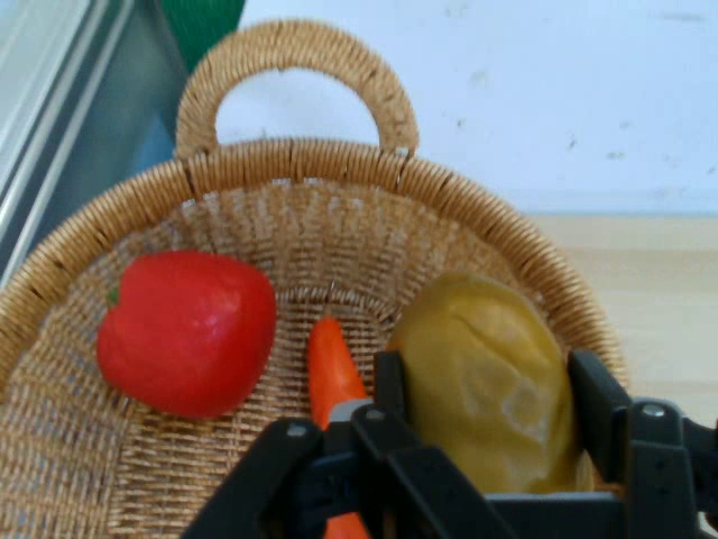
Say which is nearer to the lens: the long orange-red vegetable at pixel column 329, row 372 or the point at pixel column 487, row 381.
The point at pixel column 487, row 381.

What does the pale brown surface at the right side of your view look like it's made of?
Light wood

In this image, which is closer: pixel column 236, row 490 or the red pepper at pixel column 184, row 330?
Pixel column 236, row 490.

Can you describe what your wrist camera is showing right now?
My black gripper is around a yellowish-green, smooth, rounded object over a woven basket with a looped handle. A red pepper and a long orange vegetable that looks like a carrot are also in the basket. Behind it are a white surface with some dark marks and a patch of light wood.

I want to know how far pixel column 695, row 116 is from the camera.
Approx. 405 mm.

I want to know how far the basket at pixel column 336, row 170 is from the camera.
Approx. 318 mm.

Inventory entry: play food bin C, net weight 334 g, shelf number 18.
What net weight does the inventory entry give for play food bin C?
The entry gives a net weight of 334 g.

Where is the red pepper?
Inside the woven basket, left of the carrot

